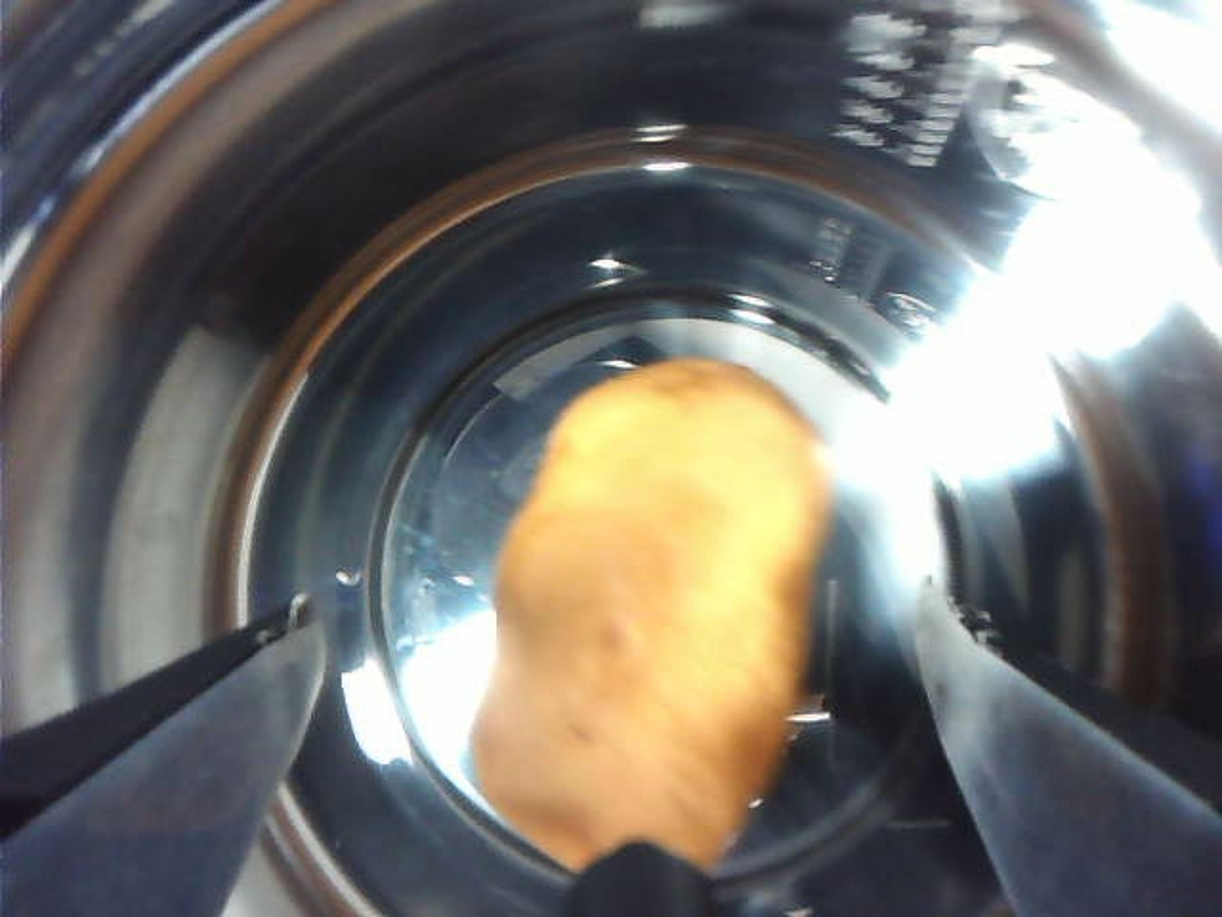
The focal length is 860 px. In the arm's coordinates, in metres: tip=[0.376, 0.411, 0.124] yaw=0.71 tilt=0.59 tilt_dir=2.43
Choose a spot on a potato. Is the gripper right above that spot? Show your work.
Potato: pixel (650, 612)
Spot straight below the gripper: (625, 622)
Error right in the image ≈ 0.004 m
Error up in the image ≈ 0.002 m
Image right, in the arm's axes = (cos(yaw), sin(yaw)) = (cos(0.71), sin(0.71)) = (0.758, 0.652)
Image up, in the arm's axes = (-sin(yaw), cos(yaw)) = (-0.652, 0.758)
Move = error right · image right + error up · image up = 0.004 · (0.758, 0.652) + 0.002 · (-0.652, 0.758) = (0.002, 0.004) m
Target = tip + move = (0.376, 0.411) + (0.002, 0.004) = (0.378, 0.415) m
Distance to move = √(0.002² + 0.004²) = 0.004 m
Lined up (within 0.02 m)? 0.004 < 0.02, so yes
